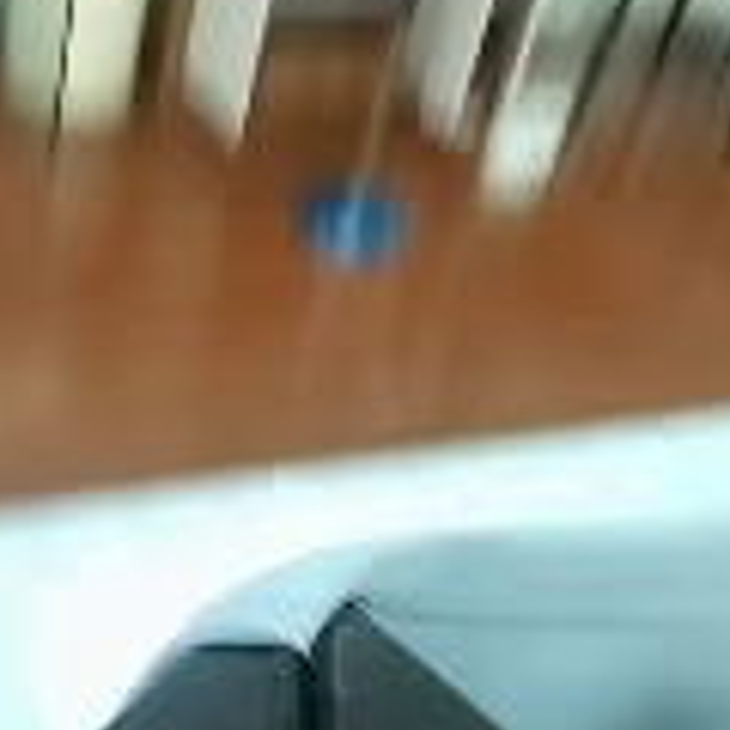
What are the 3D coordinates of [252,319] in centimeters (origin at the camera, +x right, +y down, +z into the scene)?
(-13.5, -5.5, 175.5)

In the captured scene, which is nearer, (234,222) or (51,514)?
(51,514)

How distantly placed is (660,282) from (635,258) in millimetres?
63

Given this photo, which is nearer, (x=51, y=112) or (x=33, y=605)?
(x=33, y=605)

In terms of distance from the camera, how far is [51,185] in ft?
6.155

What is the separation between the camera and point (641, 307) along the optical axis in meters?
2.013

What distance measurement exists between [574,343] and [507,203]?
1.101 feet

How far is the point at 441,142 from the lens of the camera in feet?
7.438

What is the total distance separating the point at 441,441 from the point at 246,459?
240 mm

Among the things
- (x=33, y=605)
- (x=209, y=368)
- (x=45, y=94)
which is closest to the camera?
(x=33, y=605)

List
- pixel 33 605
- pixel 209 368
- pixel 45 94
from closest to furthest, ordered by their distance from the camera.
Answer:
pixel 33 605, pixel 209 368, pixel 45 94

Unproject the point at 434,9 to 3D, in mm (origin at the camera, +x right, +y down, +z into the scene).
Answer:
(102, -520, 2159)

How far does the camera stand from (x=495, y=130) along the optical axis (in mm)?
2267

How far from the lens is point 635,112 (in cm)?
253.3

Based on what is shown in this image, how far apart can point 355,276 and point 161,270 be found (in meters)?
0.260

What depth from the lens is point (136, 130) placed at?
2.044 m

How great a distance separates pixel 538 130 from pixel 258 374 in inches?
33.66

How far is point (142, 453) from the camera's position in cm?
150.8

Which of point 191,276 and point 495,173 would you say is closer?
point 191,276

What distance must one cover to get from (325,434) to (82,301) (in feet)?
1.089

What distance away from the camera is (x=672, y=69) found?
2470mm

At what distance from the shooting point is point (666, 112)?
2.558 meters

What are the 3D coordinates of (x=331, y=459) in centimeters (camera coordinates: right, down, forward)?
(-3.6, 10.2, 158.4)
